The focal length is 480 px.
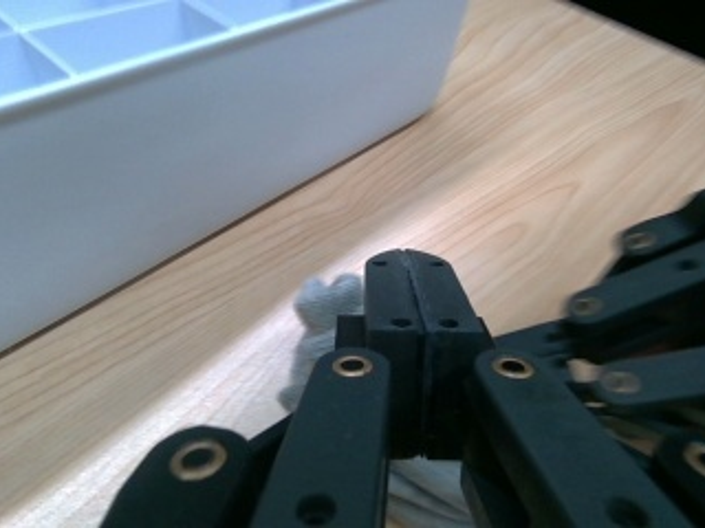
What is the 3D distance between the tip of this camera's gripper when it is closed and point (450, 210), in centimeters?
11.0

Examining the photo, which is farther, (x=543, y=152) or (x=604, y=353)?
(x=543, y=152)

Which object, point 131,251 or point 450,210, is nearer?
point 131,251

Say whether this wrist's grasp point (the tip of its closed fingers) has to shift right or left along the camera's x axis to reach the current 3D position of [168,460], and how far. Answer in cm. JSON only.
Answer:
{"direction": "left", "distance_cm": 3.2}

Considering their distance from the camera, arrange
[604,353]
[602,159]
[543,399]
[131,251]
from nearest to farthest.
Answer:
[543,399]
[604,353]
[131,251]
[602,159]

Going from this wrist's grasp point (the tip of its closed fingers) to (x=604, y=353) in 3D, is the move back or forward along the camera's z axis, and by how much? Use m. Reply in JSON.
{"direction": "back", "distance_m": 0.018}

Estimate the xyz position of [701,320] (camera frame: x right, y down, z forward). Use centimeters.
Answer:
(8.0, 1.3, 10.8)

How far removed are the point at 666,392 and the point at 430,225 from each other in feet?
0.45

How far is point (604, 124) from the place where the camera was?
0.28m

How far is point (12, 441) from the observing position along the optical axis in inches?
5.13

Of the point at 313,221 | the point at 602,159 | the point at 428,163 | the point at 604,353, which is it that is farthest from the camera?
the point at 602,159

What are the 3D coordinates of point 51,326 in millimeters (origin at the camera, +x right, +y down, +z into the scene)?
(-96, 20, 153)

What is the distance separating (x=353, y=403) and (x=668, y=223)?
98mm

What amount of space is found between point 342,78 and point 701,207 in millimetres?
124

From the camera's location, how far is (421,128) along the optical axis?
0.25m

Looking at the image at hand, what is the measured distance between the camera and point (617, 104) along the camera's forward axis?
0.30 m

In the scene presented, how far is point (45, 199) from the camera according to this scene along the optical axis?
0.12 metres

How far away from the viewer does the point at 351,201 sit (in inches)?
8.24

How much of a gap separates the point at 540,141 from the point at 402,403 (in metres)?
0.22

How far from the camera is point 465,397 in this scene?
0.249ft

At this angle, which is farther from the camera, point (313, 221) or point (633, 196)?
point (633, 196)

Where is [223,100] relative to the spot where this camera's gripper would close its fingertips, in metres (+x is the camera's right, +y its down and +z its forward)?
(-0.049, -0.056, 0.029)

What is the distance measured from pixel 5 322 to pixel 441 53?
0.664ft

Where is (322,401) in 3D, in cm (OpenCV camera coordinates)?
(-0.4, 1.8, 6.2)

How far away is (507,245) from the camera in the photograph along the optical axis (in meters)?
0.20

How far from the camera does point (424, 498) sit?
0.365 ft
